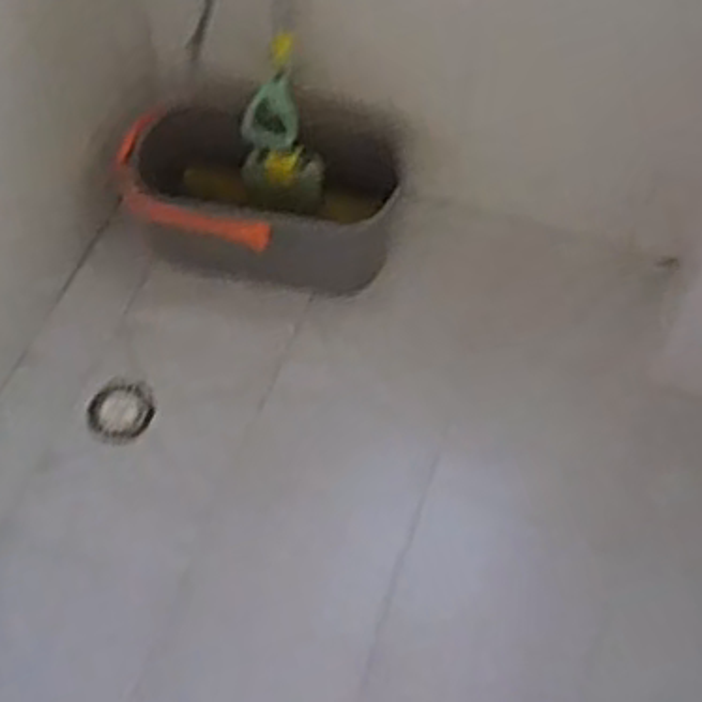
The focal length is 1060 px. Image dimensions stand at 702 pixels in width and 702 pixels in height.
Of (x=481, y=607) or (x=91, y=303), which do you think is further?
(x=91, y=303)

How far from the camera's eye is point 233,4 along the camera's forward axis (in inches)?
58.26

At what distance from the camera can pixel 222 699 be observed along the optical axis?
141.5cm

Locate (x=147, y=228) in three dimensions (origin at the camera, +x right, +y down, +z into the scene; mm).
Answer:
(-334, -203, 1720)

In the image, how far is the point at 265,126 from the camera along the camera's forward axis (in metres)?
1.60

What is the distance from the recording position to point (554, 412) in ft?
5.46

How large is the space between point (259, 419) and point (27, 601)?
41.7 cm

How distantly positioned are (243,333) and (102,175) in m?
0.34

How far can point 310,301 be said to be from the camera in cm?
168.2

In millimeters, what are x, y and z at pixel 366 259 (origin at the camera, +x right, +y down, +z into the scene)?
(25, -147, 1685)

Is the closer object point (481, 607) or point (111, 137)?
point (481, 607)

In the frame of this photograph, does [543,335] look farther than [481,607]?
Yes

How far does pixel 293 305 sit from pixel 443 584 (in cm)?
48.7

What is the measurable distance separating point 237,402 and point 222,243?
0.26m

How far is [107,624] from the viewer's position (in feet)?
4.85

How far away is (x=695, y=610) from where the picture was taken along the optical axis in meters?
1.53

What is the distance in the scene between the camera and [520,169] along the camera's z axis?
168.5 cm

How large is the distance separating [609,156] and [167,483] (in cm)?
83.1

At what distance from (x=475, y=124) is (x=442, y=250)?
21.0 cm

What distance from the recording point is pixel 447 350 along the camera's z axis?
1698 millimetres

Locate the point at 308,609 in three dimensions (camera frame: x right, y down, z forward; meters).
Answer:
(-0.059, 0.355, 1.486)
